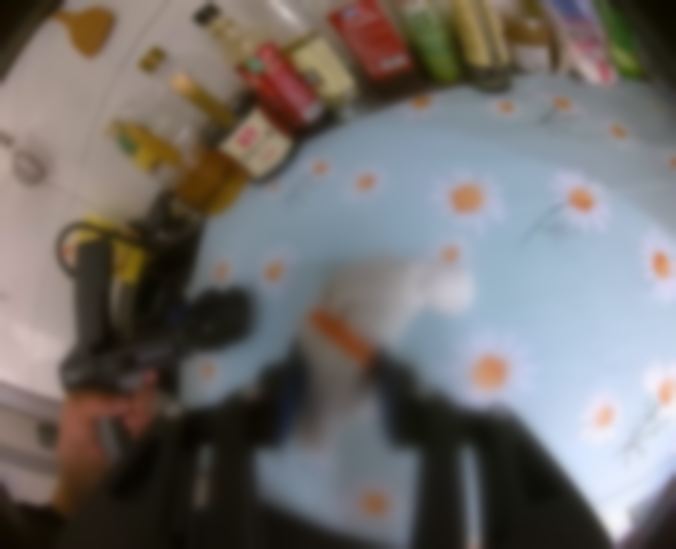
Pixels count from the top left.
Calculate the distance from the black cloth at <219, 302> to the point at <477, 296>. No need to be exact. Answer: 22 cm
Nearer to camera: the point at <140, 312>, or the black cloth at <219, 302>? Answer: the black cloth at <219, 302>
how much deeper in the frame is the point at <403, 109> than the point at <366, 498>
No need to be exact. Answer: 11 cm
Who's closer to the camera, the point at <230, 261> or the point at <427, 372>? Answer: the point at <427, 372>
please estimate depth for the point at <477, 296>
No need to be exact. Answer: 16 cm
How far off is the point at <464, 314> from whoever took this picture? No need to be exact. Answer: 16 cm
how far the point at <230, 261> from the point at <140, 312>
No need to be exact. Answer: 50 cm
